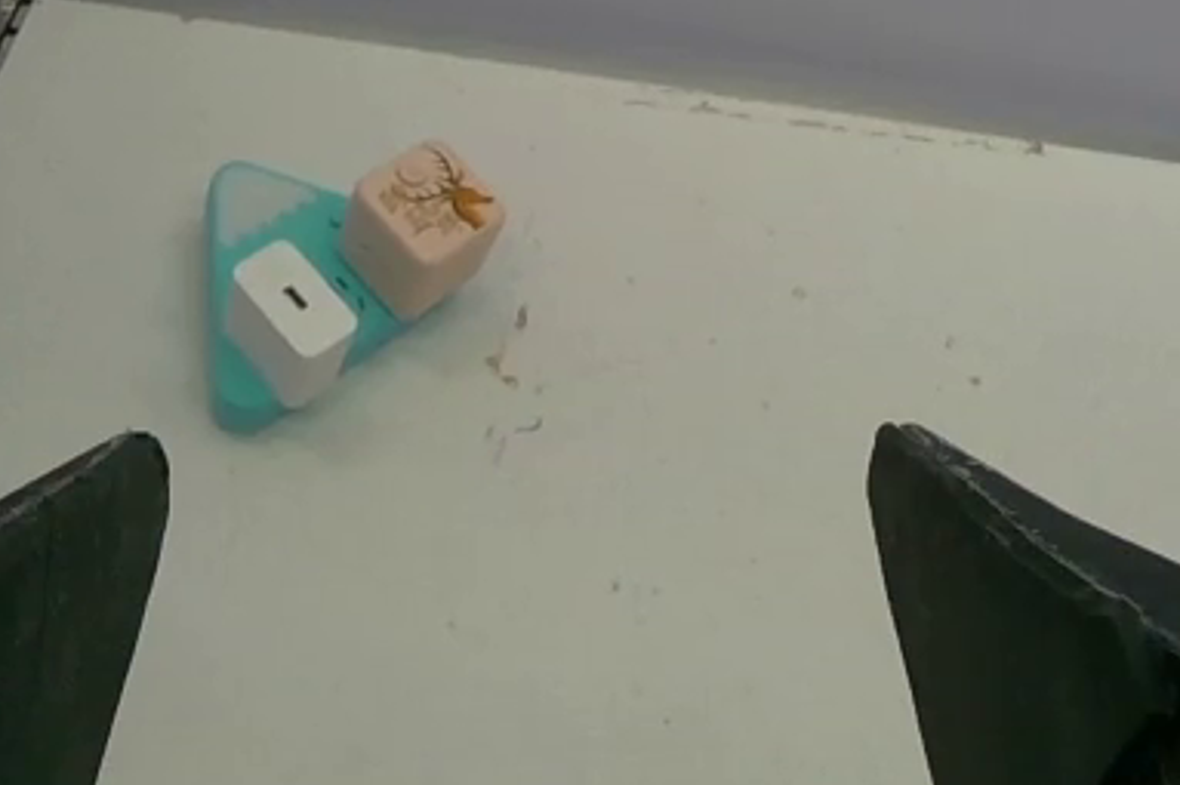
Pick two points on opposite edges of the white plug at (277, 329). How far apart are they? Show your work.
True span ≈ 4.9 cm
Edges: (246, 355), (330, 287)
Span in pixels = sqrt((330 - 246)^2 + (355 - 287)^2) = 108 px
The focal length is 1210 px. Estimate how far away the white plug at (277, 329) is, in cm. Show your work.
Depth = focal length * true span / span in pixels = 1210 * 4.9 / 108 = 54.9 cm
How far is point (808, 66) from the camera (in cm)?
80.6
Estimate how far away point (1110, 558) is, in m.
0.098
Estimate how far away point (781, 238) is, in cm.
70.8
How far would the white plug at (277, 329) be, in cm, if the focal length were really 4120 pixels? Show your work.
Depth = focal length * true span / span in pixels = 4120 * 4.9 / 108 = 186.9 cm
